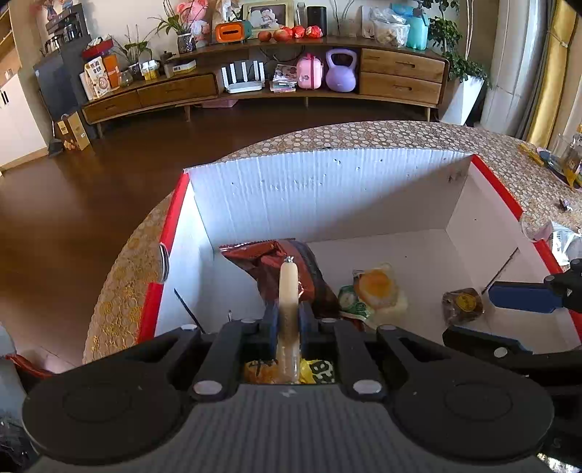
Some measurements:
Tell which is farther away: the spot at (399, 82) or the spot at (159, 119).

spot at (159, 119)

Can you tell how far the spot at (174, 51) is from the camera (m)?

1.44

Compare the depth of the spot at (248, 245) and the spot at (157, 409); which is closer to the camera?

spot at (157, 409)

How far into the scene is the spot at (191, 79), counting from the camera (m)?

1.36

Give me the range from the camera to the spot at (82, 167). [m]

1.49

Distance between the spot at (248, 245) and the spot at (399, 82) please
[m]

1.54

